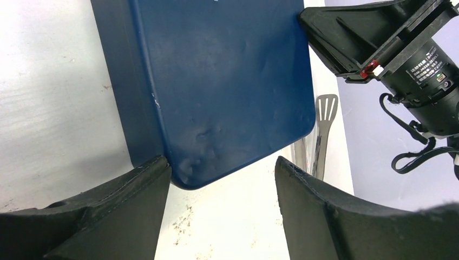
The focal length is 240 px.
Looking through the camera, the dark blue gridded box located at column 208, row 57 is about 16.6 cm away.
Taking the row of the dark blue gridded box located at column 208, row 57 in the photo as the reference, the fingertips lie below it.
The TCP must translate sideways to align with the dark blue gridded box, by 1.0 cm left.
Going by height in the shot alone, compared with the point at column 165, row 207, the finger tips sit higher.
